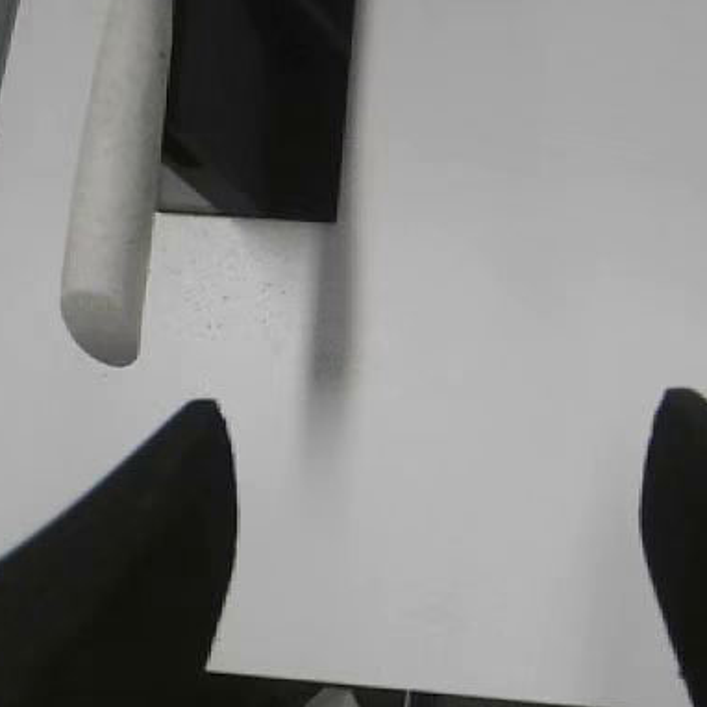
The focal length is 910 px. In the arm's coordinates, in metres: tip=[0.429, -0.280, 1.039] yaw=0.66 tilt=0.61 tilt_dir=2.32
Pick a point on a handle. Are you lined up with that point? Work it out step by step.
Handle: at (115, 193)
Going straight down, the gripper lands at: (472, 449)
Offset right in the picture ≈ -0.092 m
Offset up in the picture ≈ 0.070 m
Picture right, in the arm's axes = (cos(yaw), sin(yaw)) = (cos(0.66), sin(0.66)) = (0.790, 0.613)
Picture up, in the arm's axes = (-sin(yaw), cos(yaw)) = (-0.613, 0.790)
Move = offset right × picture right + offset up × picture up = -0.092 × (0.790, 0.613) + 0.070 × (-0.613, 0.790) = (-0.116, -0.001) m
Target = tip + move = (0.429, -0.280) + (-0.116, -0.001) = (0.313, -0.281) m
Length of the move = √((-0.116)² + (-0.001)²) = 0.116 m
Lined up (within 0.02 m)? 0.116 ≥ 0.02, so no
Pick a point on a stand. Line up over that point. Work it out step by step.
Stand: at (272, 71)
Going straight down, the gripper lands at: (472, 449)
Offset right in the picture ≈ -0.080 m
Offset up in the picture ≈ 0.157 m
Picture right, in the arm's axes = (cos(yaw), sin(yaw)) = (cos(0.66), sin(0.66)) = (0.790, 0.613)
Picture up, in the arm's axes = (-sin(yaw), cos(yaw)) = (-0.613, 0.790)
Move = offset right × picture right + offset up × picture up = -0.080 × (0.790, 0.613) + 0.157 × (-0.613, 0.790) = (-0.159, 0.075) m
Target = tip + move = (0.429, -0.280) + (-0.159, 0.075) = (0.270, -0.205) m
Length of the move = √((-0.159)² + 0.075²) = 0.176 m
Lined up to begin with (within 0.02 m)? 0.176 ≥ 0.02, so no
